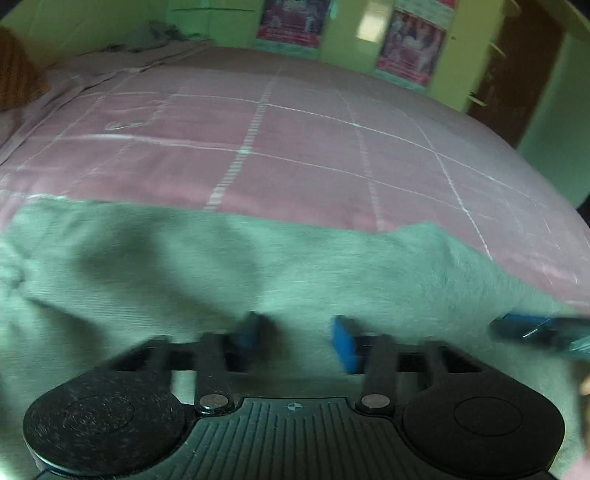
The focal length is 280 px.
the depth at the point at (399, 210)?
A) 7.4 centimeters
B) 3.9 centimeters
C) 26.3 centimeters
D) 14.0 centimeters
C

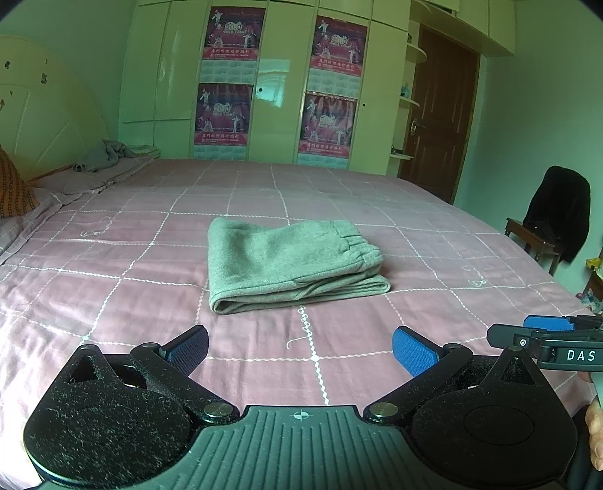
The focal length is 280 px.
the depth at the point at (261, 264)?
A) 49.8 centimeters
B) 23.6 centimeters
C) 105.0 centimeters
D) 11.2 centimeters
A

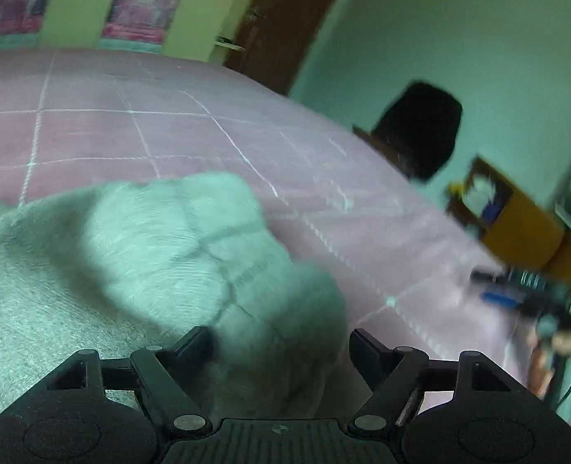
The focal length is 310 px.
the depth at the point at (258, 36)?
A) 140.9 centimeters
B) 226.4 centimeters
B

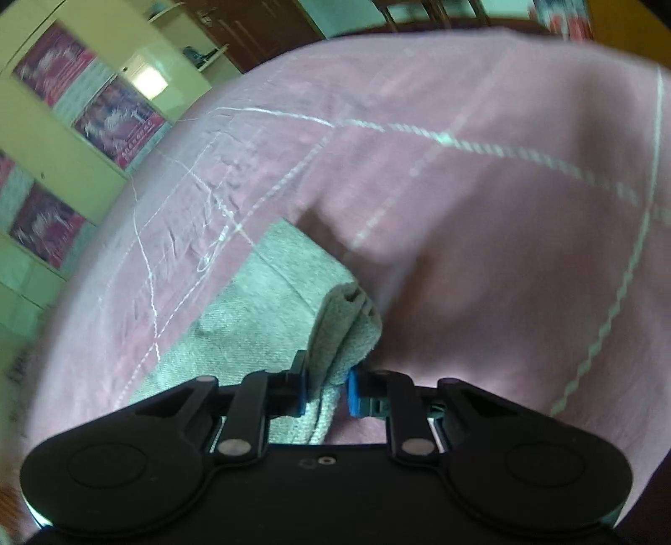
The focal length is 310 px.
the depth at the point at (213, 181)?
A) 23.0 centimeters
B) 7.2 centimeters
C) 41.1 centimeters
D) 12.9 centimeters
C

